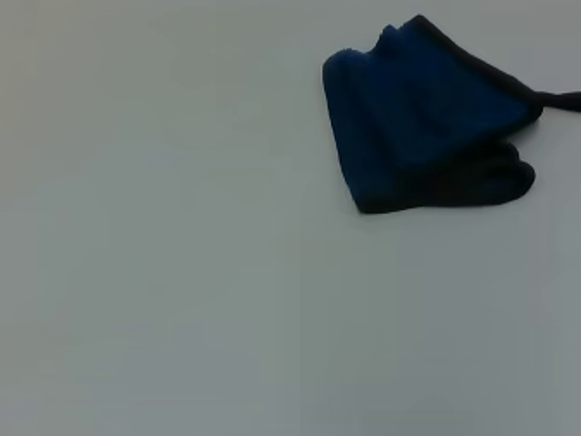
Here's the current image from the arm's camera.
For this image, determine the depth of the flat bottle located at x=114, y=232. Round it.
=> I can't tell, because I don't see any flat bottle.
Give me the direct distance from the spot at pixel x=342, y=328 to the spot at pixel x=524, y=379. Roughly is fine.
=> Estimated: 95 millimetres.
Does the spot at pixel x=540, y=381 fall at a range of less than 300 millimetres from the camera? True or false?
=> false
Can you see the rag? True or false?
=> true
